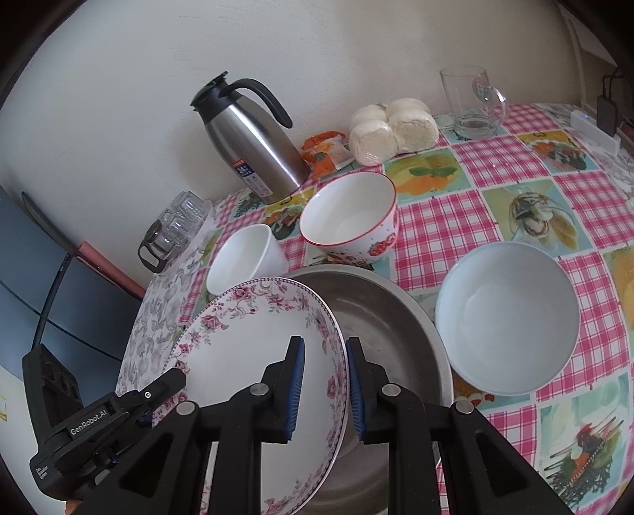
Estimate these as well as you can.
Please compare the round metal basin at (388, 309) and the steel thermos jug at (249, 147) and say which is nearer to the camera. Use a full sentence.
In the comparison between the round metal basin at (388, 309) and the steel thermos jug at (249, 147), the closer to the camera is the round metal basin.
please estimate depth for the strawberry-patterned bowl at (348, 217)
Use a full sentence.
Measured from the camera, the strawberry-patterned bowl at (348, 217) is 31.4 cm away.
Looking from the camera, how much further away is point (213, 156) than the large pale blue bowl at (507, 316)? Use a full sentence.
The front-to-back separation from the large pale blue bowl at (507, 316) back to point (213, 156) is 41.0 cm.
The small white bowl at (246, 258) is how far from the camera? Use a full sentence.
The small white bowl at (246, 258) appears at a camera distance of 36.4 cm.
